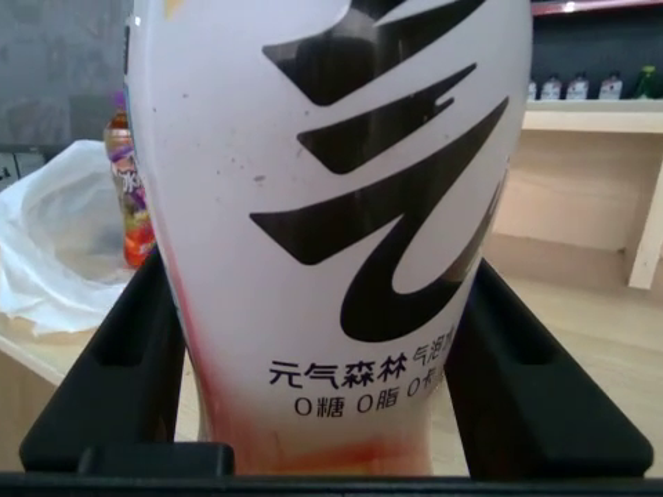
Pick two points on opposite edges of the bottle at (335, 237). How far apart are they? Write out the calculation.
True size ~ 5.4 cm
Endpoints: (158, 237), (482, 237)
Apparent size = 482 - 158 = 324 px
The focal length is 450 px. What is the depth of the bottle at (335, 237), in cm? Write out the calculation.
Distance from the camera = focal length * true size / apparent size = 450 * 5.4 / 324 = 7.5 cm
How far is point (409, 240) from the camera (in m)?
0.069
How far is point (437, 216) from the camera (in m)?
0.068
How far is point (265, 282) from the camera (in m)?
0.070
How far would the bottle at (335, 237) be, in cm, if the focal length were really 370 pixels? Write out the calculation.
Distance from the camera = focal length * true size / apparent size = 370 * 5.4 / 324 = 6.2 cm
